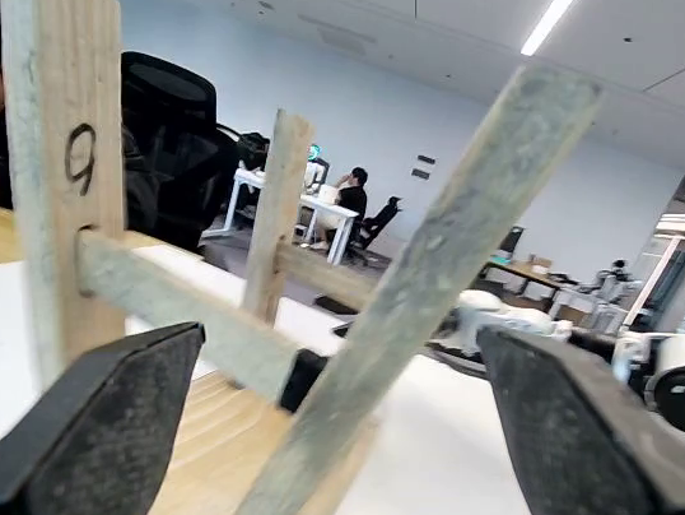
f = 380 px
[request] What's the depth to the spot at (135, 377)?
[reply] Approx. 65 mm.
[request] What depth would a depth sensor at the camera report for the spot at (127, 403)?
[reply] Approx. 62 mm.
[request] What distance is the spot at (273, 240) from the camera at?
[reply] Approx. 298 mm.
